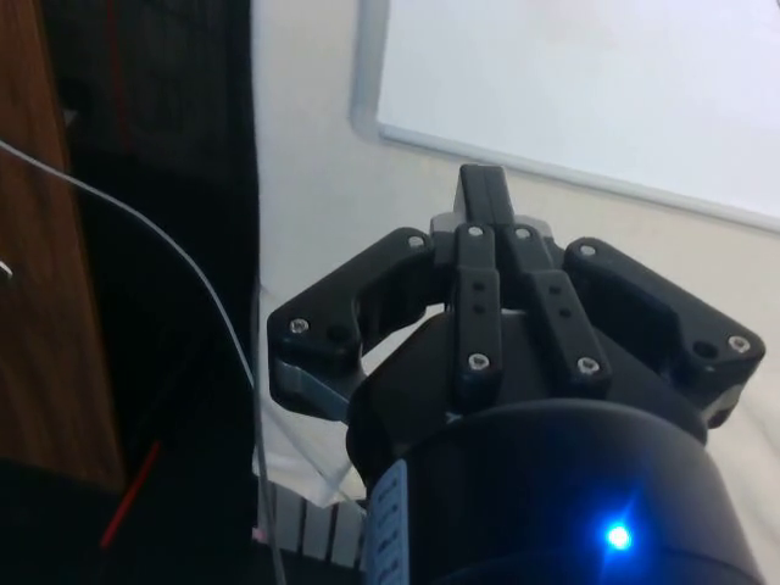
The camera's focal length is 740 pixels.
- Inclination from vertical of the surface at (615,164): 89°
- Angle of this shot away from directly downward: 42°
